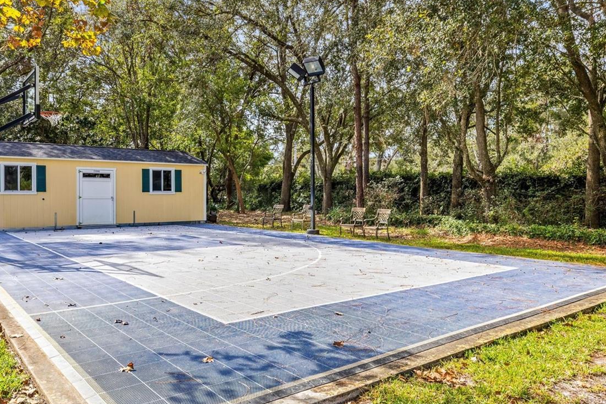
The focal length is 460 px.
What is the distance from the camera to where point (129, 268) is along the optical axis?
7.50 metres

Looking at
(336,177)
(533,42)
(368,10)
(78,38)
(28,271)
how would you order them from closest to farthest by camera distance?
(78,38) < (28,271) < (533,42) < (368,10) < (336,177)

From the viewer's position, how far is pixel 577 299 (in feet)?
18.5

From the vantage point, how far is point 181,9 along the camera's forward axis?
1485 centimetres

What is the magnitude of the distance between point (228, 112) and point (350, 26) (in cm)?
875

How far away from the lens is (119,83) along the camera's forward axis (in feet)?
74.6

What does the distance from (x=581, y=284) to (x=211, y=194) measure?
72.9 feet

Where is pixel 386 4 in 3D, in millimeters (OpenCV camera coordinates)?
(2383, -5744, 13543)

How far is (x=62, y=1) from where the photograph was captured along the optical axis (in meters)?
5.53

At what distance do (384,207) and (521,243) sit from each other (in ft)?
19.4

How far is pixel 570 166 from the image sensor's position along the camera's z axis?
1677cm

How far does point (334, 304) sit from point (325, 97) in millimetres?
12262

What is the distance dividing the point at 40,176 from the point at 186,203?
216 inches

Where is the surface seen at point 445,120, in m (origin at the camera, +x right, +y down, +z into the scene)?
(5.23, -3.02, 17.30)

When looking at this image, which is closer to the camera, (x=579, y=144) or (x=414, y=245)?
(x=414, y=245)

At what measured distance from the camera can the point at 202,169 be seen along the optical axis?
1856cm

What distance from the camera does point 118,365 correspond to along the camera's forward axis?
3.28 metres

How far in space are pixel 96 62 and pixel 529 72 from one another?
19.2m

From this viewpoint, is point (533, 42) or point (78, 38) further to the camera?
point (533, 42)

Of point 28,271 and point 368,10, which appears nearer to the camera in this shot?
point 28,271

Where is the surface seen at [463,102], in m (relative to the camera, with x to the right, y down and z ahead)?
(4.84, -3.01, 14.31)

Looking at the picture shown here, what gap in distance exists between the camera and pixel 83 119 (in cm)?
2387

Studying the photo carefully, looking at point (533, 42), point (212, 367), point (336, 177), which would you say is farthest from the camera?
point (336, 177)
